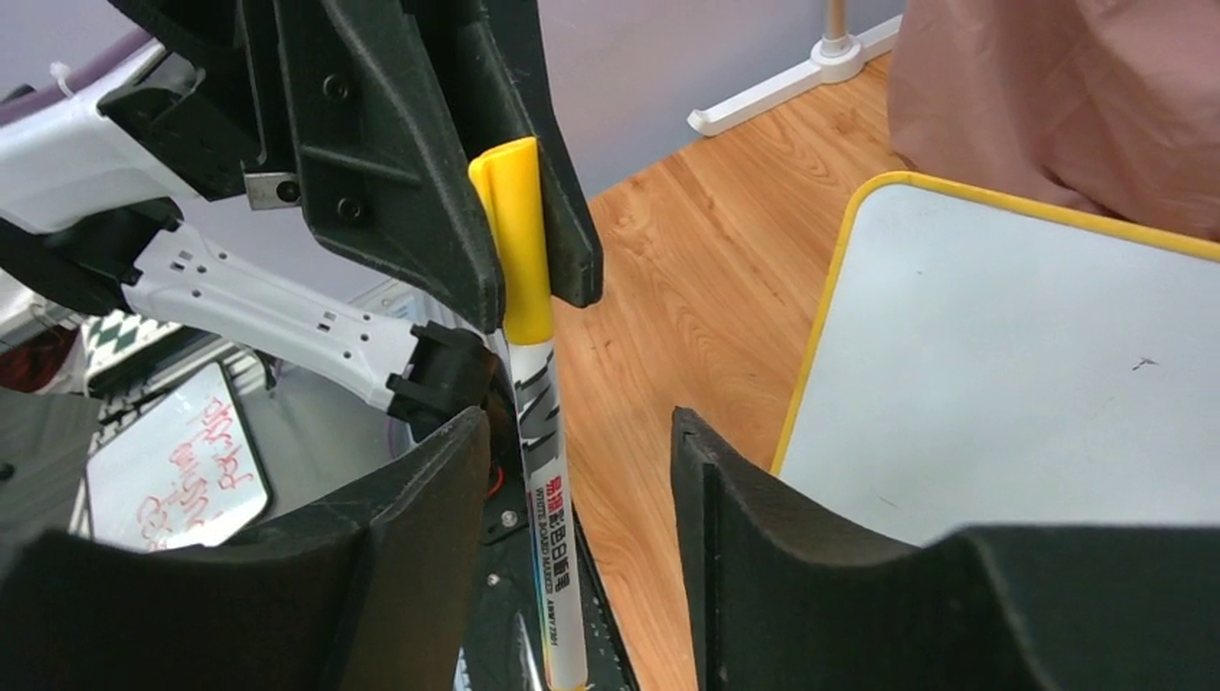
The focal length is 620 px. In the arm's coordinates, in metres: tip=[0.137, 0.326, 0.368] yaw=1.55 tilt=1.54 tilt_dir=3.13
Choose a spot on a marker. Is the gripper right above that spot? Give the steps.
Marker: at (505, 180)
Spot straight below the gripper: (579, 422)
Offset right in the picture: about 0.005 m, after correcting for the viewing angle (in raw pixels, the point is left of the landing spot)
Offset up in the picture: about 0.021 m
Picture right, in the arm's axes = (cos(yaw), sin(yaw)) = (cos(1.55), sin(1.55)) = (0.021, 1.000)
Picture up, in the arm's axes = (-sin(yaw), cos(yaw)) = (-1.000, 0.021)
Move = offset right * picture right + offset up * picture up = 0.005 * (0.021, 1.000) + 0.021 * (-1.000, 0.021) = (-0.021, 0.005) m
Goal = tip + move = (0.137, 0.326) + (-0.021, 0.005) = (0.116, 0.331) m
Distance to move = sqrt((-0.021)^2 + 0.005^2) = 0.022 m
Lined up (within 0.02 m)? 0.022 >= 0.02, so no
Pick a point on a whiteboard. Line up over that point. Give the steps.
Whiteboard: at (1006, 402)
Spot straight below the gripper: (579, 422)
Offset right in the picture: about 0.146 m
Offset up in the picture: about 0.078 m
Picture right, in the arm's axes = (cos(yaw), sin(yaw)) = (cos(1.55), sin(1.55)) = (0.021, 1.000)
Picture up, in the arm's axes = (-sin(yaw), cos(yaw)) = (-1.000, 0.021)
Move = offset right * picture right + offset up * picture up = 0.146 * (0.021, 1.000) + 0.078 * (-1.000, 0.021) = (-0.075, 0.148) m
Goal = tip + move = (0.137, 0.326) + (-0.075, 0.148) = (0.062, 0.474) m
Distance to move = sqrt((-0.075)^2 + 0.148^2) = 0.166 m
Lined up to begin with (within 0.02 m)? 0.166 >= 0.02, so no
